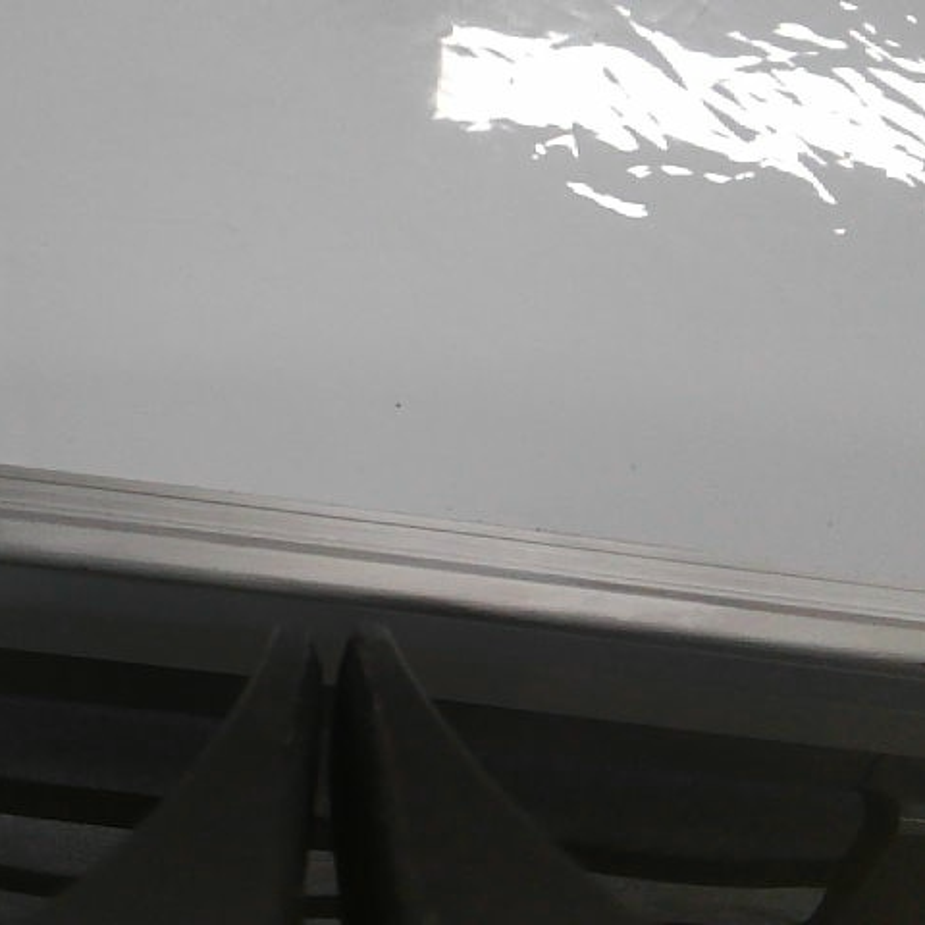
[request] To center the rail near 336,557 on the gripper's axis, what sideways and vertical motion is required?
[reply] right 0.2cm, down 2.3cm
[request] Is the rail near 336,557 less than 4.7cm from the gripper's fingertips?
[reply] no
